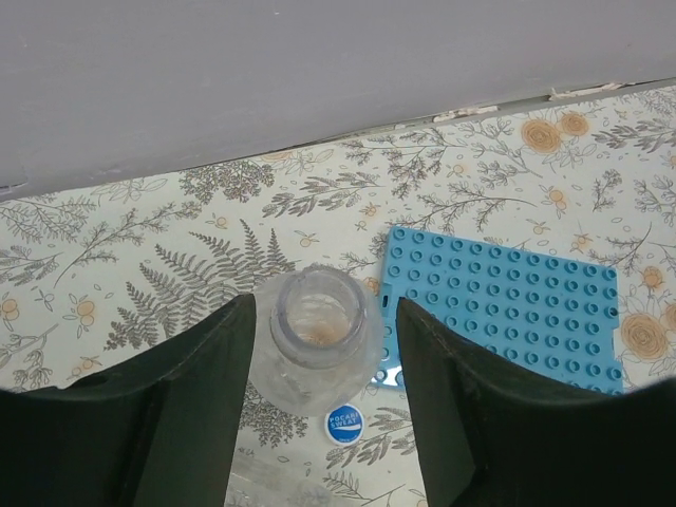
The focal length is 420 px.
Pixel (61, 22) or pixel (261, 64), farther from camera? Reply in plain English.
Checking pixel (61, 22) against pixel (261, 64), the farther from the camera turns out to be pixel (261, 64).
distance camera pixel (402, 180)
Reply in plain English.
By my estimate, pixel (402, 180) is 376 millimetres from the camera.
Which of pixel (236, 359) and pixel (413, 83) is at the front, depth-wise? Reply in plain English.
Between pixel (413, 83) and pixel (236, 359), the nearer to the camera turns out to be pixel (236, 359).
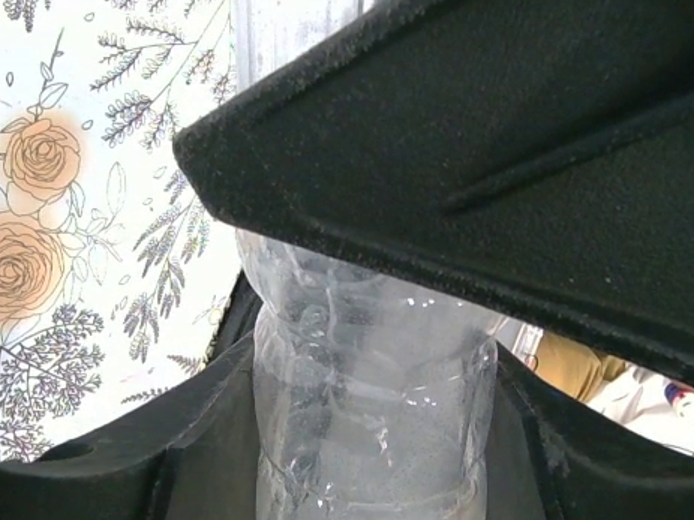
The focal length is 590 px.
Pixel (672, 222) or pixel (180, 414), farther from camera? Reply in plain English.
Checking pixel (672, 222) against pixel (180, 414), the farther from the camera turns out to be pixel (180, 414).
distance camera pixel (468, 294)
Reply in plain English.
By my estimate, pixel (468, 294) is 71 millimetres from the camera.
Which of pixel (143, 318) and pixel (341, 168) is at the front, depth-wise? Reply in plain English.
Between pixel (341, 168) and pixel (143, 318), the nearer to the camera turns out to be pixel (341, 168).
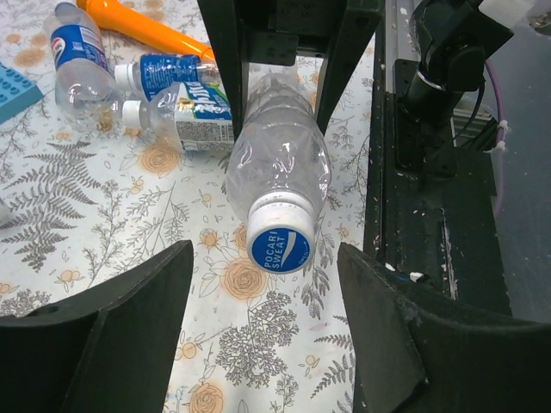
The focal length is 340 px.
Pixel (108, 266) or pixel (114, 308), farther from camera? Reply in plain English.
Checking pixel (108, 266) against pixel (114, 308), the farther from the camera turns out to be pixel (108, 266).
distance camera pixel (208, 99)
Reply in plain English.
By my estimate, pixel (208, 99) is 342 millimetres from the camera.
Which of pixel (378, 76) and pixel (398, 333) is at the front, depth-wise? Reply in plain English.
Between pixel (398, 333) and pixel (378, 76), the nearer to the camera turns out to be pixel (398, 333).
